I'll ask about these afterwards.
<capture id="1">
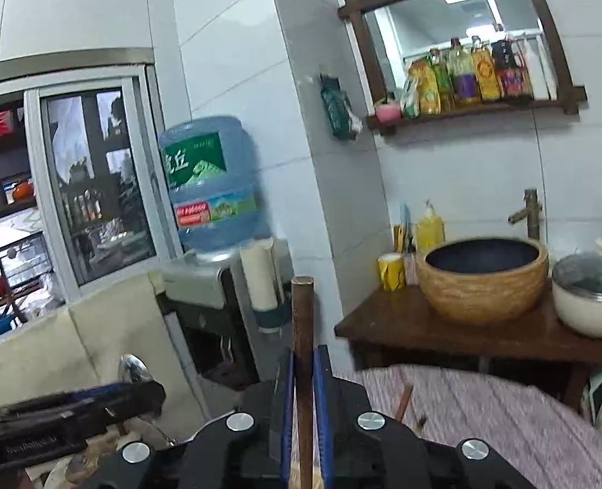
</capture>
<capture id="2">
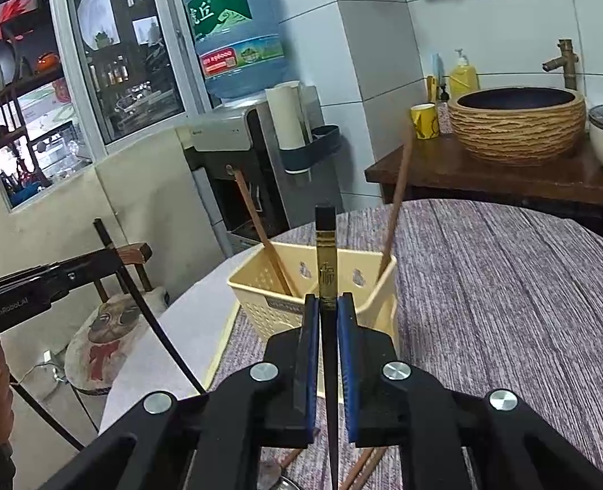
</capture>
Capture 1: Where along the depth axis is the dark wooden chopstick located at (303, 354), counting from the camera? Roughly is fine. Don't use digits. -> twelve centimetres
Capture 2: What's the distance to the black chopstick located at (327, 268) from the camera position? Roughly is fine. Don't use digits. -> twelve centimetres
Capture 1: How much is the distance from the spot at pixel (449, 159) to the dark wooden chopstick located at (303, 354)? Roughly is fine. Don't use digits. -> one hundred eleven centimetres
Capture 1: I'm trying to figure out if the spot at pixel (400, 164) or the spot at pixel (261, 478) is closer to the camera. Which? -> the spot at pixel (261, 478)
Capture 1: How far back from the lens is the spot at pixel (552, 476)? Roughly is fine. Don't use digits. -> twenty-eight centimetres
